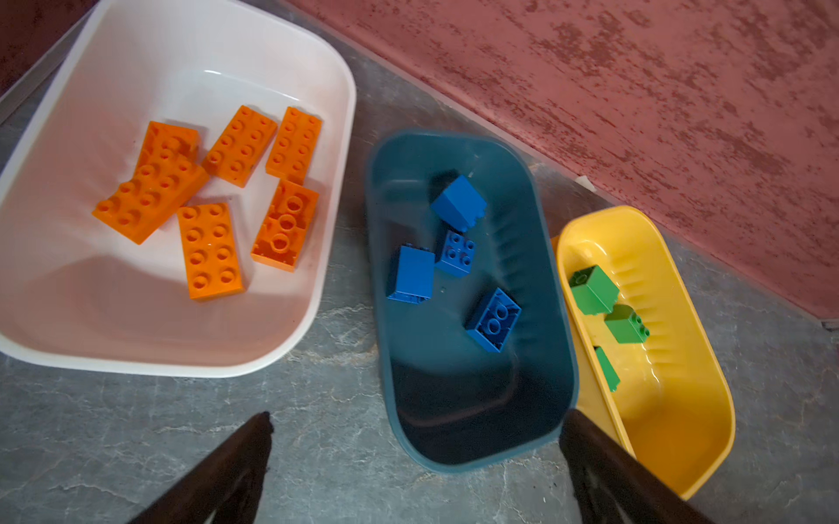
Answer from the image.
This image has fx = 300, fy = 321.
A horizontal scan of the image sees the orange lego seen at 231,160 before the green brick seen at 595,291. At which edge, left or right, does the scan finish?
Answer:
right
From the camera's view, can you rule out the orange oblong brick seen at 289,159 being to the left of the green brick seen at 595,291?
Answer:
no
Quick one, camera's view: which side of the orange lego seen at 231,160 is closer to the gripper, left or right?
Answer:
right
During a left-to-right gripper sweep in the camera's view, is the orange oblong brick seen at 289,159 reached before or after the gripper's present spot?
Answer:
before
